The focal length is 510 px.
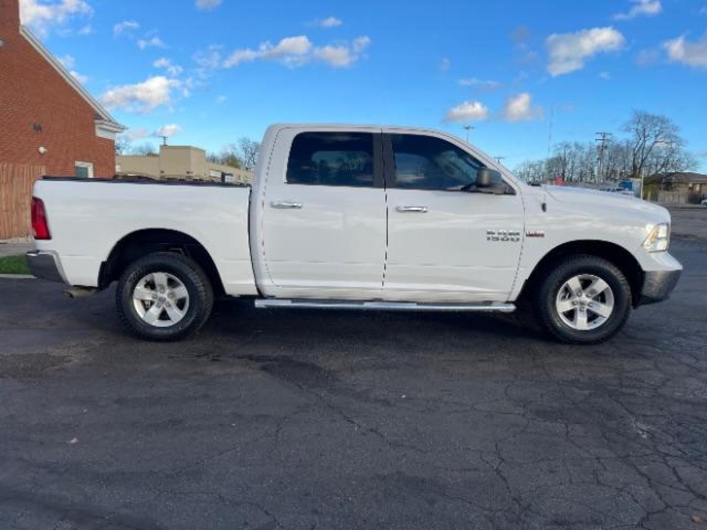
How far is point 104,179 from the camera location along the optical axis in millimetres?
4992

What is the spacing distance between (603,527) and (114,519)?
2364 millimetres

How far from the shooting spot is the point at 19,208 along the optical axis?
51.0 feet

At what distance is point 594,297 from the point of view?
5016 mm

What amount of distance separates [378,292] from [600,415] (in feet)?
7.17

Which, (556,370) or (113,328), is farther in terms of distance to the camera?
(113,328)

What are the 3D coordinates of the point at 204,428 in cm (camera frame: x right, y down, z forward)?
(-99, 108, 336)

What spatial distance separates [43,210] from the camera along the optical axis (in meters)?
4.85

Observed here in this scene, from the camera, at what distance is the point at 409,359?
184 inches

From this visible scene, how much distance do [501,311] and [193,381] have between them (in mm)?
3031

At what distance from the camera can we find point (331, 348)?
4977mm

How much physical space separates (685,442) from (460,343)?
2243 mm

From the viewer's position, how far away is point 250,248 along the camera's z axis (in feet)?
16.1

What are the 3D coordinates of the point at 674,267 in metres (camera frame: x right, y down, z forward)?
(3.15, 0.02, 4.98)

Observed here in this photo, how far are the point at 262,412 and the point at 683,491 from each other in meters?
2.58

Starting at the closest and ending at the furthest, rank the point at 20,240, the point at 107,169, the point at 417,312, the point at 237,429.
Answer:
the point at 237,429
the point at 417,312
the point at 20,240
the point at 107,169

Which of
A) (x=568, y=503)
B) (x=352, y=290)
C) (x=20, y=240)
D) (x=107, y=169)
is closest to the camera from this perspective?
(x=568, y=503)

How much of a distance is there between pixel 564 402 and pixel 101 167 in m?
23.5

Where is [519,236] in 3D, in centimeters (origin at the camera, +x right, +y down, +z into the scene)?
(159, -27, 485)

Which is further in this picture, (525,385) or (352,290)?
(352,290)

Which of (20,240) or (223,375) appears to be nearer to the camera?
(223,375)

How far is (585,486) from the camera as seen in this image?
2.77 metres

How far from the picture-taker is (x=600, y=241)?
4.93m
